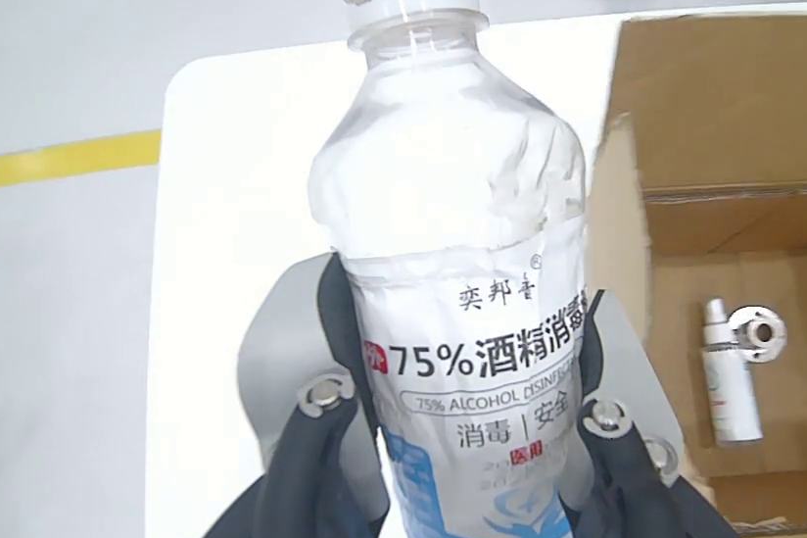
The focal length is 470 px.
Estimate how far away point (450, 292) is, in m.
0.096
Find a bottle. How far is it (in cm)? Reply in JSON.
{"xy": [448, 187], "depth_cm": 9.1}
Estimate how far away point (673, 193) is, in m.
0.331
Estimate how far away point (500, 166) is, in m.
0.092
